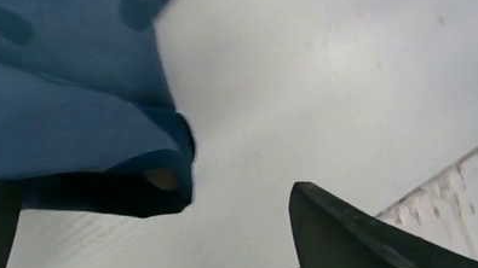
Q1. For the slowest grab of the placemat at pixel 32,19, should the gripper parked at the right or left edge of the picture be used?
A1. Right

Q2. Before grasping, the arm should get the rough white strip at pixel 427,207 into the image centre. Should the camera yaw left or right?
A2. Right

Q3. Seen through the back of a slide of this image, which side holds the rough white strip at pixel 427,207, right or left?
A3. Left

